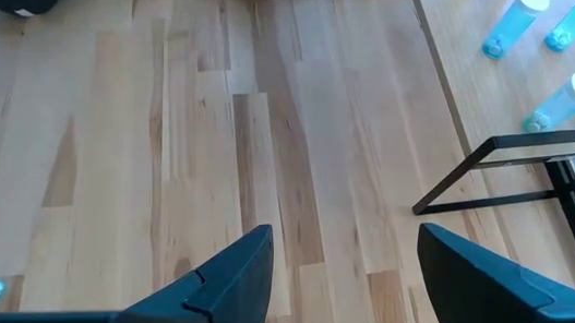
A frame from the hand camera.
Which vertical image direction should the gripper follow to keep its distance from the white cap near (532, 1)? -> Down.
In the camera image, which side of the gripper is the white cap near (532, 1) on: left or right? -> Right.
